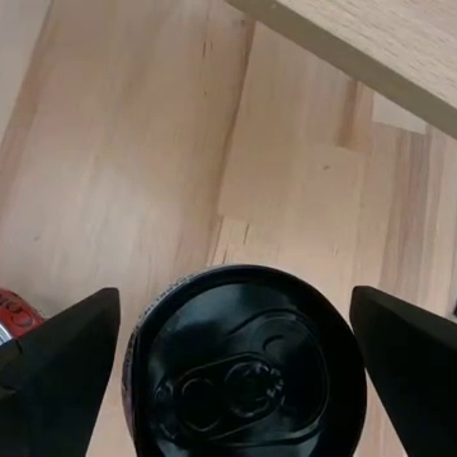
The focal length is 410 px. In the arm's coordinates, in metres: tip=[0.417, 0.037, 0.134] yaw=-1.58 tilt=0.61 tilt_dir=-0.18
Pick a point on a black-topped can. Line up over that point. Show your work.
Black-topped can: at (245, 370)
Where the gripper would land: (240, 301)
Gap right in the picture ~ -0.001 m
Gap up in the picture ~ -0.017 m
Picture right, in the arm's axes = (cos(yaw), sin(yaw)) = (cos(-1.58), sin(-1.58)) = (-0.009, -1.000)
Picture up, in the arm's axes = (-sin(yaw), cos(yaw)) = (1.000, -0.009)
Move = gap right * picture right + gap up * picture up = -0.001 * (-0.009, -1.000) + (-0.017) * (1.000, -0.009) = (-0.017, 0.001) m
New position = tip + move = (0.417, 0.037) + (-0.017, 0.001) = (0.400, 0.038) m
Distance to move = sqrt((-0.017)**2 + 0.001**2) = 0.017 m
Lined up to begin with (within 0.02 m)? 0.017 < 0.02, so yes
